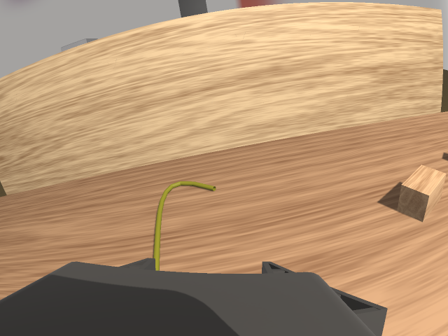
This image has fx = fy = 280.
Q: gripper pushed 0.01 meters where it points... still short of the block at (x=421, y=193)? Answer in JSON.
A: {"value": true}
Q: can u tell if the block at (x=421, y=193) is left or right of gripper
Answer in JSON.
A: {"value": "right"}
